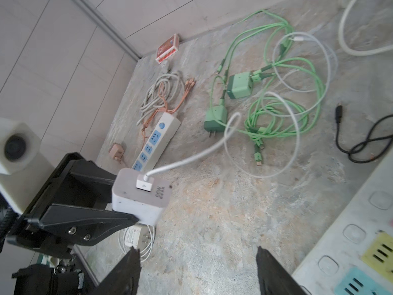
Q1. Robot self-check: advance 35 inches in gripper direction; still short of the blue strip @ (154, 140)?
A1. No

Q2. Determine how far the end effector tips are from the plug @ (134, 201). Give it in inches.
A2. 3.1

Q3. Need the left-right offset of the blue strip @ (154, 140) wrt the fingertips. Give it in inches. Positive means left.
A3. +4.2

